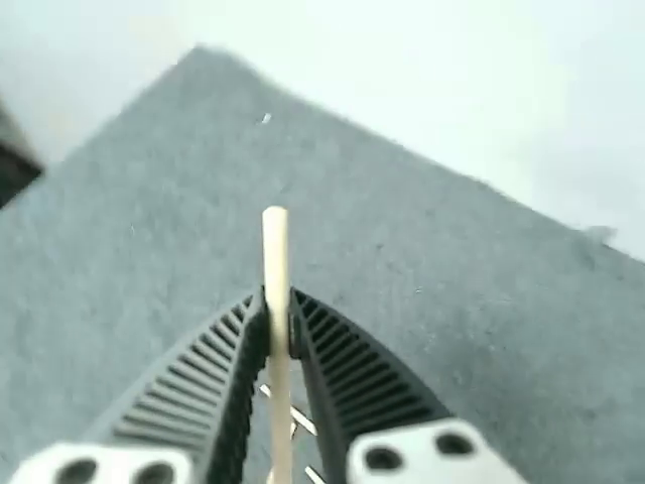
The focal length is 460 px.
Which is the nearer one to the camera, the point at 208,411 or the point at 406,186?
the point at 208,411

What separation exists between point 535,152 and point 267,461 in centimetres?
32.4

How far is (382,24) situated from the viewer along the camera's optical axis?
384 millimetres

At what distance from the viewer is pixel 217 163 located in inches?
16.59

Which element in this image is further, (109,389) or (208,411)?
(109,389)

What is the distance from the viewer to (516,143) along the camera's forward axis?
395mm

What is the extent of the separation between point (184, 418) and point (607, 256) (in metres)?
0.412

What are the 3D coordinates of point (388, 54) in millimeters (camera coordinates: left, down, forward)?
(-65, -160, 400)

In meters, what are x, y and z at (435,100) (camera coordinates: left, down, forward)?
(-0.108, -0.122, 0.406)

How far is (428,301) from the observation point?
36.0 centimetres

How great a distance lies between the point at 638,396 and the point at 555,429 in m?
0.077

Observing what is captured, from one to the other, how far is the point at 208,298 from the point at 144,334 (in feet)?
0.184

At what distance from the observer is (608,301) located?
0.377 meters

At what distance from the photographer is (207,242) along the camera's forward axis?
400 millimetres

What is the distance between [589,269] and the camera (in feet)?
1.262

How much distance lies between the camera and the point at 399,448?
73 millimetres

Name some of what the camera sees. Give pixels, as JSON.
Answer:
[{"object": "single chopstick", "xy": [274, 243]}]

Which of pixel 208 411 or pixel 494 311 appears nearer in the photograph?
pixel 208 411
